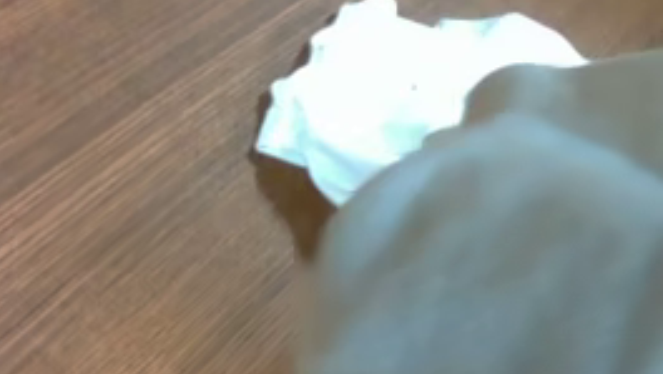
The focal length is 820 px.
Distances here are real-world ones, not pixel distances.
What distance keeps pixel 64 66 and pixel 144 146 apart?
4.6cm

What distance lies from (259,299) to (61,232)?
8.3cm

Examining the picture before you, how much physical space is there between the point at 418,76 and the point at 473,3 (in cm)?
8.5

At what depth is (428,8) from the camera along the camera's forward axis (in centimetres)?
45.4

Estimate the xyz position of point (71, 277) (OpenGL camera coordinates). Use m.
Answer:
(-0.101, -0.037, -0.348)

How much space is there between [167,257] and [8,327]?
64 millimetres

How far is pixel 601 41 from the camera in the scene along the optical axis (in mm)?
493

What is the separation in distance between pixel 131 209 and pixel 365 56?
132 mm

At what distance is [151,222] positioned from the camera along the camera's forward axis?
0.37 meters

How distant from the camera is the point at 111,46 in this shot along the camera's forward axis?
1.273 ft

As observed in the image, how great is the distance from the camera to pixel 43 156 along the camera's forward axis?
0.36 meters

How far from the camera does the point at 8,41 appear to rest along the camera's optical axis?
1.228 ft

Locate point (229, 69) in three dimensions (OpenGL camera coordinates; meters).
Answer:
(-0.045, 0.054, -0.403)

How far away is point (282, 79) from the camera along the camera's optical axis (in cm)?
41.0

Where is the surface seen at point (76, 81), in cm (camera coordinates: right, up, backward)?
(-10.5, 4.4, -37.8)

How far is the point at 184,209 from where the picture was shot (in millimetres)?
372

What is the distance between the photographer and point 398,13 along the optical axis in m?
0.44
